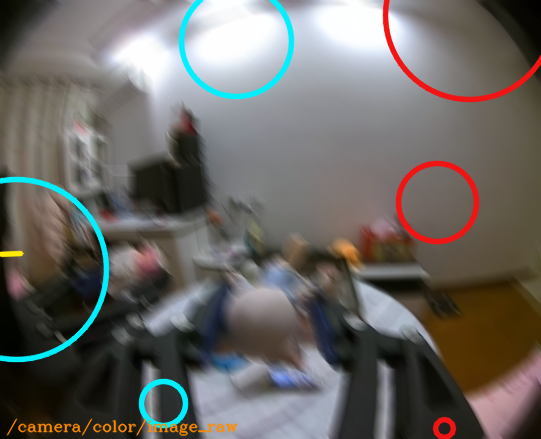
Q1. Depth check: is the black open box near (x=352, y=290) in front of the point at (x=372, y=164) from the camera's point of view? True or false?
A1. true

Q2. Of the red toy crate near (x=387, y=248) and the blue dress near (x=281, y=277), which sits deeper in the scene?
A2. the red toy crate

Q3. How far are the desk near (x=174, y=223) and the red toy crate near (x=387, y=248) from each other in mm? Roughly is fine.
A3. 1302 mm

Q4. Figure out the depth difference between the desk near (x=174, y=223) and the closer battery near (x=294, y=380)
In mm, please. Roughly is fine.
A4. 926 mm

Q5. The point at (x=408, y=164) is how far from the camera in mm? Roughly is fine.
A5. 1144 mm

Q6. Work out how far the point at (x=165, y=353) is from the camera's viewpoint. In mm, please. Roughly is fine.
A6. 55 mm

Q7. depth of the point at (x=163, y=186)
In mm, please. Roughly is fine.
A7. 1478 mm

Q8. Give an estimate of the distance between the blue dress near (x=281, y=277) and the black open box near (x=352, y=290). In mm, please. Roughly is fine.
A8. 325 mm

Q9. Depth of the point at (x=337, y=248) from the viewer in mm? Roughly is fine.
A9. 1184 mm

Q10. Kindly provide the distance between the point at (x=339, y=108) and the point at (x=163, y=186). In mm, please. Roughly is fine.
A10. 1415 mm

